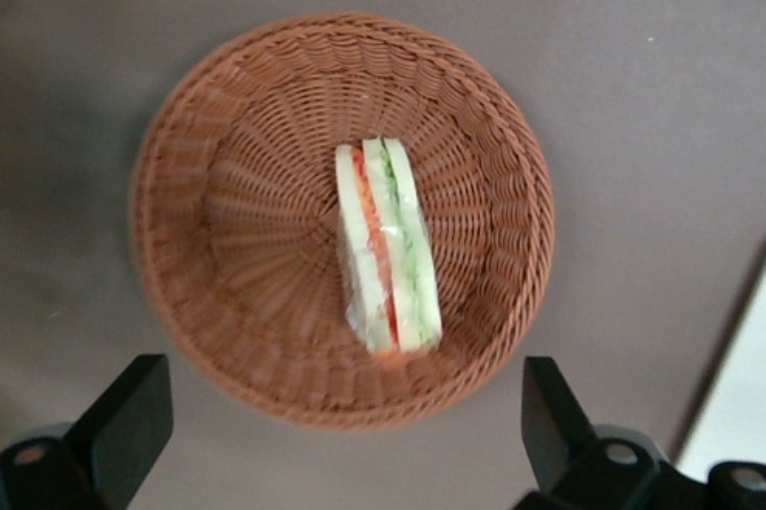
Of the reddish-brown basket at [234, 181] and the sandwich, the one with less distance to the fingertips is the sandwich.
